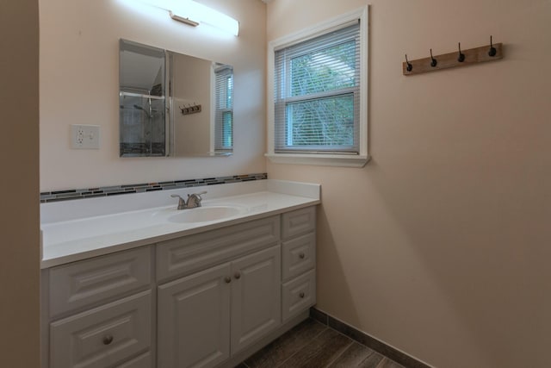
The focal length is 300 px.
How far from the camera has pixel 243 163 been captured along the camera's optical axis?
2229 millimetres

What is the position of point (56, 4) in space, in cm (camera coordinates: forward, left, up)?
(137, 100, 82)

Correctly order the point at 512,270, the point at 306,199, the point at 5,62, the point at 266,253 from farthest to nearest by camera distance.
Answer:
1. the point at 306,199
2. the point at 266,253
3. the point at 512,270
4. the point at 5,62

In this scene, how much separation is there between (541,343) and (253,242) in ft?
4.34

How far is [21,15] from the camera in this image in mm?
458

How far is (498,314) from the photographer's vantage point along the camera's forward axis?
4.40ft

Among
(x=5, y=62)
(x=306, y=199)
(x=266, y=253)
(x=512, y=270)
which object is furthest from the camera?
(x=306, y=199)

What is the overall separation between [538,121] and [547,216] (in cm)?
39

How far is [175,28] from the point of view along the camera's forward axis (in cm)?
178

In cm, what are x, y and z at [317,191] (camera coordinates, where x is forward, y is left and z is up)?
(203, -28, -5)

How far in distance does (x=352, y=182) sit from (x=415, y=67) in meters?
0.71

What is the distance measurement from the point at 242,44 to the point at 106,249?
1.70m

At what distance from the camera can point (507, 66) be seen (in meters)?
1.27

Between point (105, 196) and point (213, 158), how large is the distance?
0.71 m

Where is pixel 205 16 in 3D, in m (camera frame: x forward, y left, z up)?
(1.88, 0.44, 1.05)

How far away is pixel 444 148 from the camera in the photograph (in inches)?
57.6

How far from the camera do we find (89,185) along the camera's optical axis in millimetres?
1504

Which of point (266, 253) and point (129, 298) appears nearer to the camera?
point (129, 298)

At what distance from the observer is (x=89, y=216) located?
4.91ft

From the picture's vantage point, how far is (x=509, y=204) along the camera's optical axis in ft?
4.26

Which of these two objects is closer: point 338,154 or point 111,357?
point 111,357

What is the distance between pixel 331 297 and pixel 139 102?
5.54ft

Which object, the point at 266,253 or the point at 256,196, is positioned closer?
the point at 266,253
